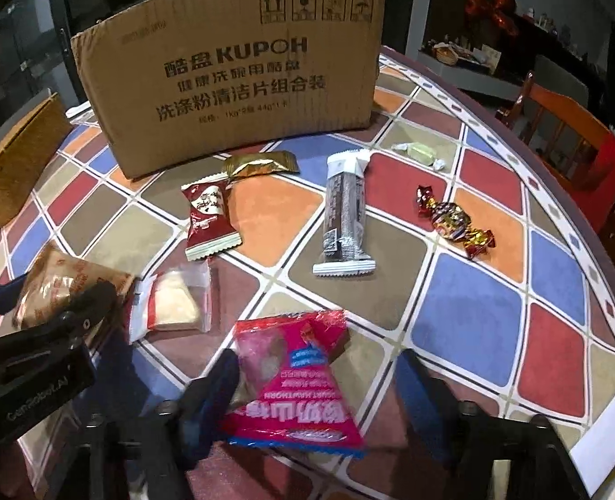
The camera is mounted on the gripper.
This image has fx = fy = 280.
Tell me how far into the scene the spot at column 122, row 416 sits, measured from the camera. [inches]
4.1 in.
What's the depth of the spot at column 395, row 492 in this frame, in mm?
85 mm.
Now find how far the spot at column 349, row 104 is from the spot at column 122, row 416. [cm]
27.7 cm.
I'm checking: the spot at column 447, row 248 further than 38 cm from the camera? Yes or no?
No.
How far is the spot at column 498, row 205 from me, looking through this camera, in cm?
18.9 cm.
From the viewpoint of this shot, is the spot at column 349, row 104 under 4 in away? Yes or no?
No.
